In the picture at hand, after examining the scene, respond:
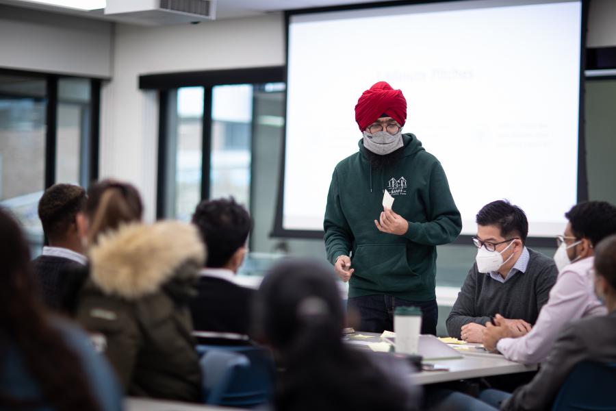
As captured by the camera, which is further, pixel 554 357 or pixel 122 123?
pixel 122 123

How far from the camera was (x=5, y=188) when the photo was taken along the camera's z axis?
526 inches

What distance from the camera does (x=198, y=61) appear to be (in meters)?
13.3

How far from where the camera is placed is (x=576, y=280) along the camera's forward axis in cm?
484

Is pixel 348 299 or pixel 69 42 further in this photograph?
pixel 69 42

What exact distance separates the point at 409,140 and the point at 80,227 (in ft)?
7.18

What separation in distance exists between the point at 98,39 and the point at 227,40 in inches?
60.6

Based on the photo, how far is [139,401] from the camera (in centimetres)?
379

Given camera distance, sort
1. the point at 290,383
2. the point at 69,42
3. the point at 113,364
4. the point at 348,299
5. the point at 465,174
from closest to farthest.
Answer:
the point at 290,383
the point at 113,364
the point at 348,299
the point at 465,174
the point at 69,42

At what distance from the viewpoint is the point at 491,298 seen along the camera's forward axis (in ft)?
21.0

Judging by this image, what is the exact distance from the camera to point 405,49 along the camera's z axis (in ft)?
36.9

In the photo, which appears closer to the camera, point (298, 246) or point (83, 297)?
point (83, 297)

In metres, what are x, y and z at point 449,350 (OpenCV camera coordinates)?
(0.50, 0.52, 5.26)

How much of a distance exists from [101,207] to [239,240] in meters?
0.58

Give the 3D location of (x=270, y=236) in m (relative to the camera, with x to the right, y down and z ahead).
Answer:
(-0.31, 0.26, 12.10)

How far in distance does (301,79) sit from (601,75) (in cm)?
240

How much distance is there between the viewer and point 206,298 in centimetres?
443

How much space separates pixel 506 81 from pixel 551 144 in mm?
644

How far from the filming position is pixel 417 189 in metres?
6.54

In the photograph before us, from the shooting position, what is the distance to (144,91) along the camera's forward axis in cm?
1391

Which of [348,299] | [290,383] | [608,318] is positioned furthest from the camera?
[348,299]

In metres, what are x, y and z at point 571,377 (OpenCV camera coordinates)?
(0.78, 0.51, 4.37)

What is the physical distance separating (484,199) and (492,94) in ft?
2.52
